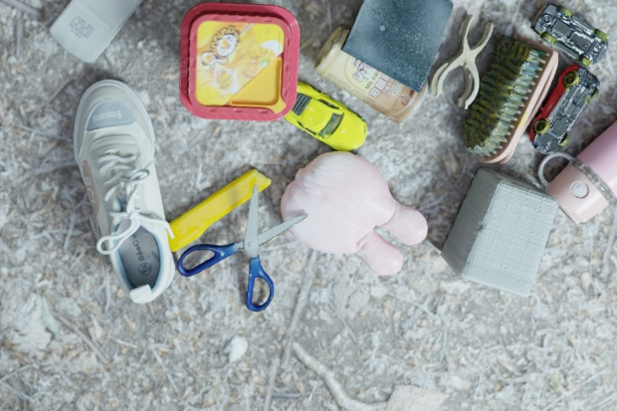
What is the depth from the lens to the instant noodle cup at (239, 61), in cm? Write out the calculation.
Edges: (180, 61), (298, 61)
Physical span across the line of sight ≈ 12.1 cm
Span in the image = 298 − 180 = 118 px
Focal length ≈ 910 px
Depth = focal length × physical span ÷ span in the image = 910 × 12.1 ÷ 118 = 93.3 cm
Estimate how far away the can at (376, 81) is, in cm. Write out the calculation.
Edges: (323, 44), (415, 111)
Physical span across the line of sight ≈ 12.2 cm
Span in the image = √((415 − 323)² + (111 − 44)²) = 114 px
Depth = focal length × physical span ÷ span in the image = 910 × 12.2 ÷ 114 = 97.4 cm
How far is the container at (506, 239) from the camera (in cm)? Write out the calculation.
Edges: (522, 181), (480, 284)
Physical span across the line of sight ≈ 12.5 cm
Span in the image = √((522 − 480)² + (284 − 181)²) = 111 px
Depth = focal length × physical span ÷ span in the image = 910 × 12.5 ÷ 111 = 102.5 cm
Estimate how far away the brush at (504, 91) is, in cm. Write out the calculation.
Edges: (533, 44), (482, 163)
Physical span across the line of sight ≈ 14.2 cm
Span in the image = √((533 − 482)² + (163 − 44)²) = 129 px
Depth = focal length × physical span ÷ span in the image = 910 × 14.2 ÷ 129 = 100.2 cm
